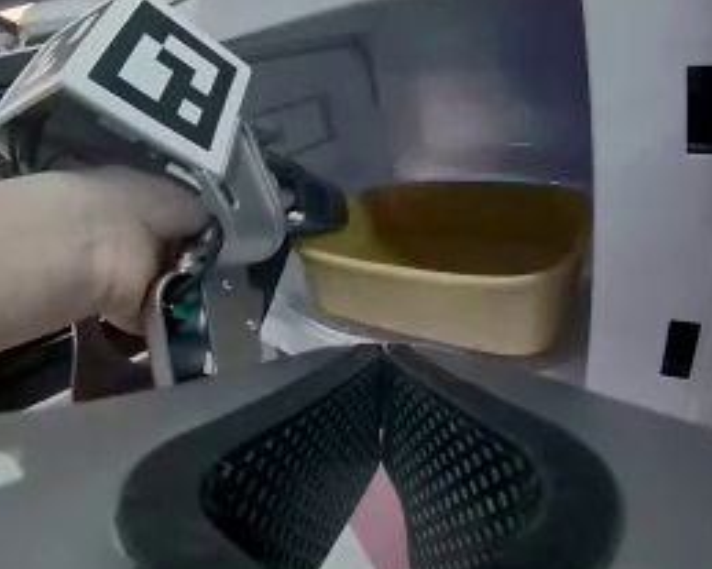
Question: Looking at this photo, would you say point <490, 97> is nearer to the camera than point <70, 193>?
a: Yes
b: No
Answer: b

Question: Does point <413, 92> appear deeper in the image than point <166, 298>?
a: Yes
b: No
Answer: a

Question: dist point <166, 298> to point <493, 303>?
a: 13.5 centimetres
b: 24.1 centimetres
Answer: a

